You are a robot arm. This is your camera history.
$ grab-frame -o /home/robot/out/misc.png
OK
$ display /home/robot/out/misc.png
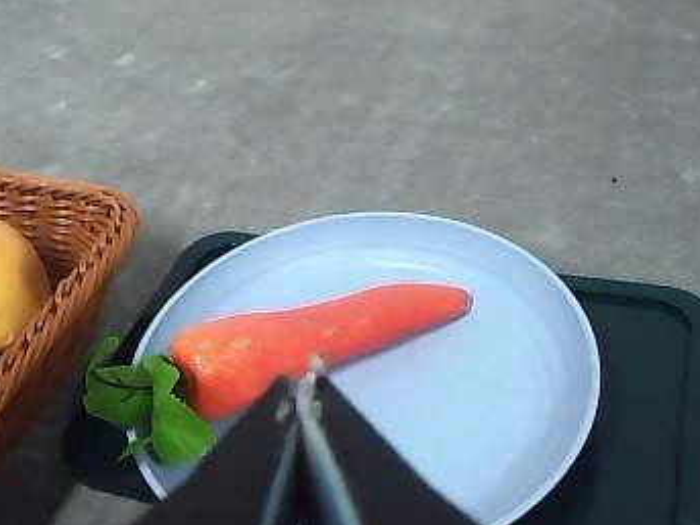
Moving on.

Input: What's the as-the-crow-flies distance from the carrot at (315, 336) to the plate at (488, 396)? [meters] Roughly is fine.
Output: 0.08 m
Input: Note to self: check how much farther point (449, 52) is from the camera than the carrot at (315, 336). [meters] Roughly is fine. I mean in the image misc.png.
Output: 0.23 m
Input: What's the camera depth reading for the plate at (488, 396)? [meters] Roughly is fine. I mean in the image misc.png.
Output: 0.40 m
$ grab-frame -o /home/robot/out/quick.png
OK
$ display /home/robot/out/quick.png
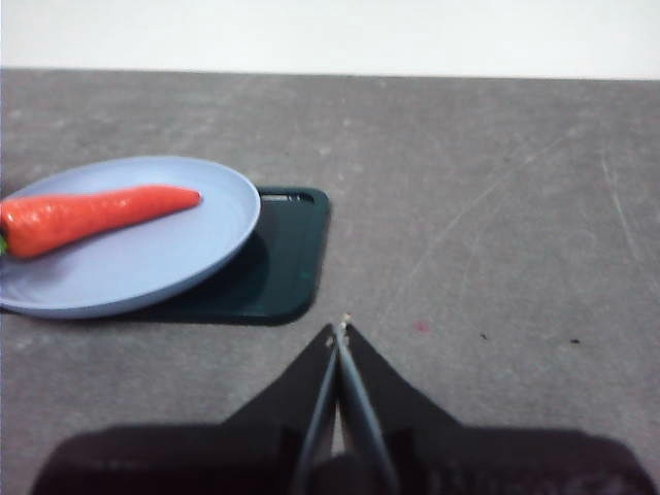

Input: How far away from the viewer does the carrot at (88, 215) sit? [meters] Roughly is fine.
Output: 0.33 m
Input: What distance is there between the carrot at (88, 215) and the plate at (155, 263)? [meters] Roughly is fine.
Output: 0.06 m
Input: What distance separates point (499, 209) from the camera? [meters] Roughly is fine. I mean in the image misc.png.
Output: 0.50 m
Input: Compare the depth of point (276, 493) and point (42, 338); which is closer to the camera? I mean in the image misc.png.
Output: point (276, 493)
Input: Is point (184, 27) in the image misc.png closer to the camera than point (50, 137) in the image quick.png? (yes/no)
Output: no
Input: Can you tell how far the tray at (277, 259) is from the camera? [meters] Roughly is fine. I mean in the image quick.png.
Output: 0.34 m
